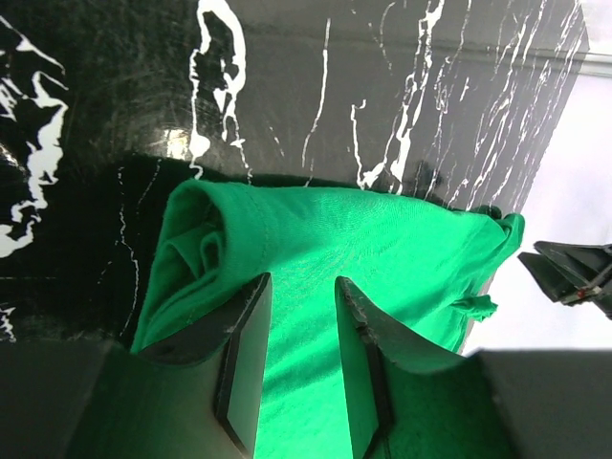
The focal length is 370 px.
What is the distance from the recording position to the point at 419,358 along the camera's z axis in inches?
2.72

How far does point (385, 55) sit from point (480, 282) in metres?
0.428

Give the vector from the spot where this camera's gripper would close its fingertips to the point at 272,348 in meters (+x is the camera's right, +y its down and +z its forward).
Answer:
(-0.016, 0.040, 0.042)

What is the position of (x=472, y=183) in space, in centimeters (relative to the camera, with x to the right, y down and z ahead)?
(16.0, -4.8, 35.8)

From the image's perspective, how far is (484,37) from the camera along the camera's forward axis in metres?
0.248

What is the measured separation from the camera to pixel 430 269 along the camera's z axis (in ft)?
1.111

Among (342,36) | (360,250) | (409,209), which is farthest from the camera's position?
(409,209)

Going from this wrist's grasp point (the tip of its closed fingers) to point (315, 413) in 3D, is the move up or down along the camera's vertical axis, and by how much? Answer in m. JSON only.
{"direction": "down", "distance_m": 0.108}

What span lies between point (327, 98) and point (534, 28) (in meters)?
0.288

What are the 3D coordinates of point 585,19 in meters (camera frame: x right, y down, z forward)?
(0.361, -0.277, 0.480)

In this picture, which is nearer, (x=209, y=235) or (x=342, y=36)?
(x=209, y=235)

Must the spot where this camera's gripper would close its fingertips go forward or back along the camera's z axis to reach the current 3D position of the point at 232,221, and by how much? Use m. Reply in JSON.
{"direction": "back", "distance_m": 0.031}

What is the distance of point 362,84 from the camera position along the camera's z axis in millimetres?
163

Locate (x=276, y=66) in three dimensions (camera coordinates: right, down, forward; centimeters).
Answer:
(-1.0, -5.5, 12.3)

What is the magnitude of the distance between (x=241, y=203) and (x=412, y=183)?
154 mm

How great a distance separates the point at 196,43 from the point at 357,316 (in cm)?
8.5

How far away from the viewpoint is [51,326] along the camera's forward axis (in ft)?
0.322

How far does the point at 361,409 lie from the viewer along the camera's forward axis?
3.65 inches

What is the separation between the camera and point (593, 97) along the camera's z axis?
2.144ft

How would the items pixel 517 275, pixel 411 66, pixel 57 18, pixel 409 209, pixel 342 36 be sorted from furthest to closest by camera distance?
pixel 517 275 > pixel 409 209 > pixel 411 66 > pixel 342 36 > pixel 57 18

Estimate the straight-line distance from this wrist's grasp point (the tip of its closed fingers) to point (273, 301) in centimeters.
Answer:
3.0

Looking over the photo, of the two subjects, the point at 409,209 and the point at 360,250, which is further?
the point at 409,209

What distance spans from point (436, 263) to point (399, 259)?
0.304 ft

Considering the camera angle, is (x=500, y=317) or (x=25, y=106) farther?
(x=500, y=317)

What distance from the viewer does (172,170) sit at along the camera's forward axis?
10.8 cm

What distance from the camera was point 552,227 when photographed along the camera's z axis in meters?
0.724

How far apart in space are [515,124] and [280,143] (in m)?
0.368
